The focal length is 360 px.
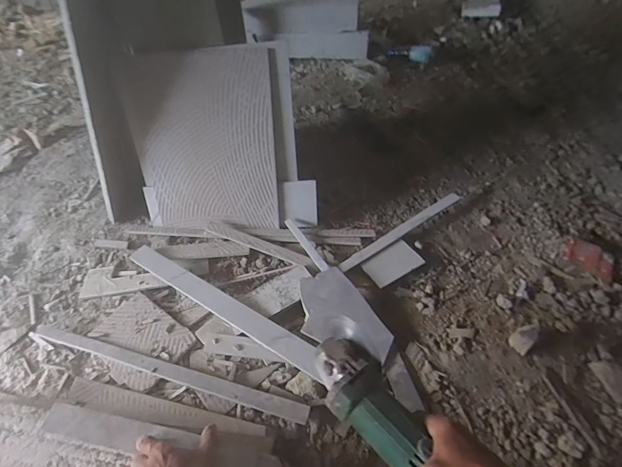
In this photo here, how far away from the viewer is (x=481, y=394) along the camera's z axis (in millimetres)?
667

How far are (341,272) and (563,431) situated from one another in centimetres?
46.1

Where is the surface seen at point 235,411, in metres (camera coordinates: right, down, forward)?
(-0.137, 0.320, 0.636)

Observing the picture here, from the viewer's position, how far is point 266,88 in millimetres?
753

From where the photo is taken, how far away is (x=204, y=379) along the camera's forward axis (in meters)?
0.650

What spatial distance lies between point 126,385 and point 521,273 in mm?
871

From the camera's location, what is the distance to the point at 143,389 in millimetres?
653

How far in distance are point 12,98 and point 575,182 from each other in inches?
89.97

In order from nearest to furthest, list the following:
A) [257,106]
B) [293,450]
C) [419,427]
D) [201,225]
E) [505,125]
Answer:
1. [419,427]
2. [293,450]
3. [257,106]
4. [201,225]
5. [505,125]

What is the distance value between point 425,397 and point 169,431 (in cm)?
43.6

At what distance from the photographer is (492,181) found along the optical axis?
3.420 feet

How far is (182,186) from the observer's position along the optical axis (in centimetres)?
86.5

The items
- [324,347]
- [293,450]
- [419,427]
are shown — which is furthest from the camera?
[293,450]

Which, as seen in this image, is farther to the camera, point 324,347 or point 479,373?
point 479,373

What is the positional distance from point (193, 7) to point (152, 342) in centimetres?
65.9

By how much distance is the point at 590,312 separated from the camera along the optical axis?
786 millimetres

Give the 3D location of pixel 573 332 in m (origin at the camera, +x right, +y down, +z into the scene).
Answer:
(0.511, 0.194, 0.750)

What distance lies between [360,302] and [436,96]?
991 millimetres

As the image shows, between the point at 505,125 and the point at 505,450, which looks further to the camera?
the point at 505,125

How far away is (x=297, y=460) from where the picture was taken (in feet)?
1.912

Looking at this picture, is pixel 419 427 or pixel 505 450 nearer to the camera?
pixel 419 427

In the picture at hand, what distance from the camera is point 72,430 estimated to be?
20.21 inches

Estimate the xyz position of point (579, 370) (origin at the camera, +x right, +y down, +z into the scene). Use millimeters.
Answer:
(490, 252, 702)
